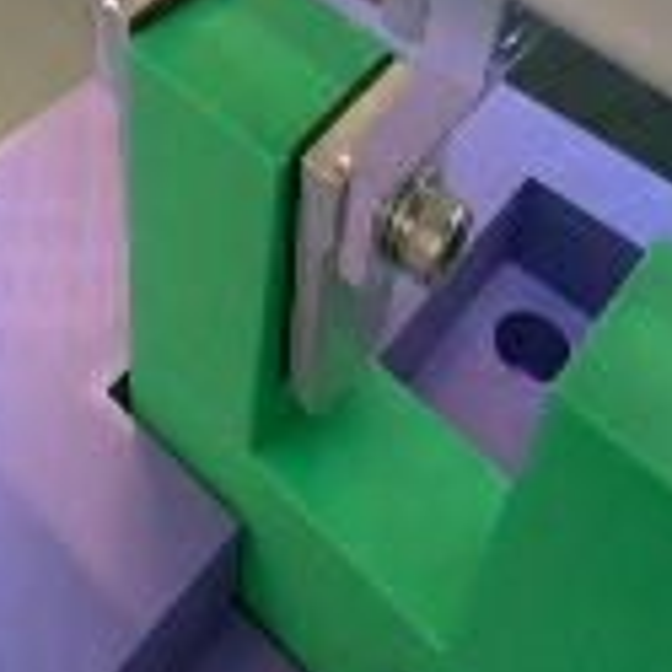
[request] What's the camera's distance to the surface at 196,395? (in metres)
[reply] Around 0.143 metres.
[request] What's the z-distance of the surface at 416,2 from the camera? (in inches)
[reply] Around 4.3 inches.
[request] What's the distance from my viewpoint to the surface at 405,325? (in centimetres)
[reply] Around 18.5 centimetres.
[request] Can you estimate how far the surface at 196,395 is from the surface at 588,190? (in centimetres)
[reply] Around 11.8 centimetres.
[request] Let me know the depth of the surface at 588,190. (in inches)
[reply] Around 8.6 inches.
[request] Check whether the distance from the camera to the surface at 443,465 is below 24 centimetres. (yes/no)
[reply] Yes.
